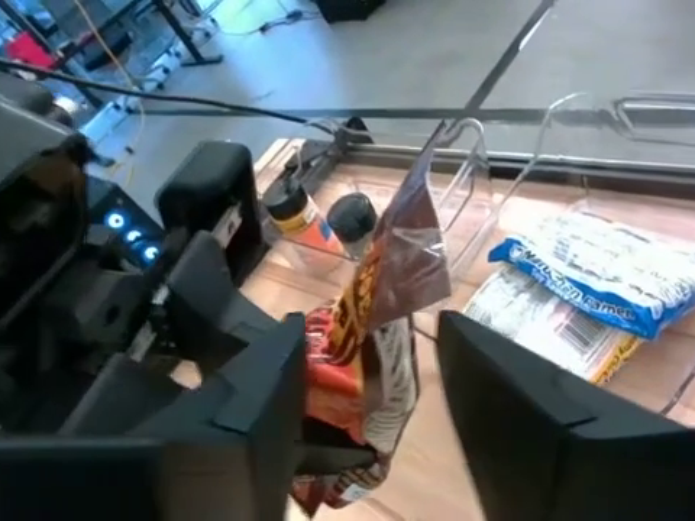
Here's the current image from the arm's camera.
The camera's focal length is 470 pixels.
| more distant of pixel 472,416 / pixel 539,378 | Pixel 472,416. |
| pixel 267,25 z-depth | 421.5 centimeters. |
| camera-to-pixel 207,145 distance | 19.5 centimeters. |
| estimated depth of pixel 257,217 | 22.4 centimeters. |
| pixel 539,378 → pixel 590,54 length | 225.6 centimeters. |
